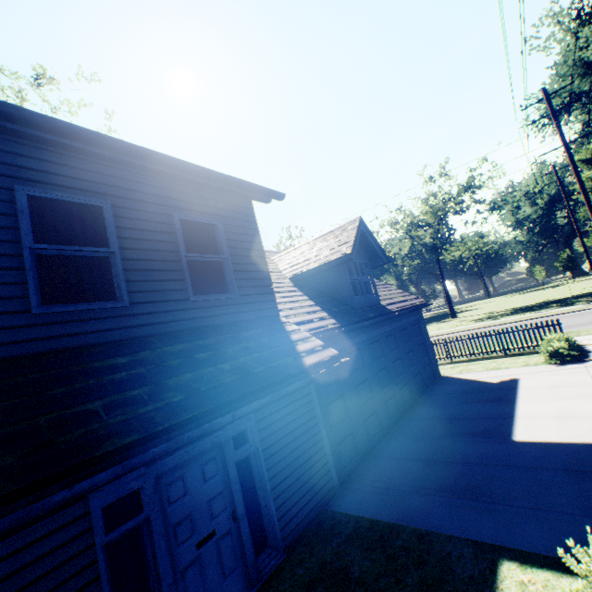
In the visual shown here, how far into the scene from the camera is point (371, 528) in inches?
200

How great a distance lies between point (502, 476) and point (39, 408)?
7252 millimetres

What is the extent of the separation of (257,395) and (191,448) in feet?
4.45

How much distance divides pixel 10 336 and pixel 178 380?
179 centimetres

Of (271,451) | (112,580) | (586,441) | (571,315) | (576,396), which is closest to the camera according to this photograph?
(112,580)

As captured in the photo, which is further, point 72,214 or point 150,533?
point 72,214

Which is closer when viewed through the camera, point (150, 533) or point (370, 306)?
point (150, 533)

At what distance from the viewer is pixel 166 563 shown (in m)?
3.69

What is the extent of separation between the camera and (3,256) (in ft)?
10.9

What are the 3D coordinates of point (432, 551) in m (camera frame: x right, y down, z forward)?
(1.99, 3.72, 4.31)

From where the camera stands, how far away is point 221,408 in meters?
3.52

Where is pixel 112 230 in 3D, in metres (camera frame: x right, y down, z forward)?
(-2.64, -0.94, 4.25)

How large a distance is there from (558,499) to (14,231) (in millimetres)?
8508

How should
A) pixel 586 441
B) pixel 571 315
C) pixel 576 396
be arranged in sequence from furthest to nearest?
1. pixel 571 315
2. pixel 576 396
3. pixel 586 441

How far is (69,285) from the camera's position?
4.06m

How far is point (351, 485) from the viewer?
6.56m

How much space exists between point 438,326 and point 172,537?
39.1 m

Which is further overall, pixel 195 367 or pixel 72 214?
pixel 72 214

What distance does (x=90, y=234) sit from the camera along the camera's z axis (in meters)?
4.41

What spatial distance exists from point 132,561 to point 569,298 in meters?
42.3

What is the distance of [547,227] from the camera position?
68.4 meters

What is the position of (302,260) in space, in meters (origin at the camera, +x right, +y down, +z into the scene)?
(0.22, -1.33, 11.06)

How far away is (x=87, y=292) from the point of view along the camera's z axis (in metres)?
4.15
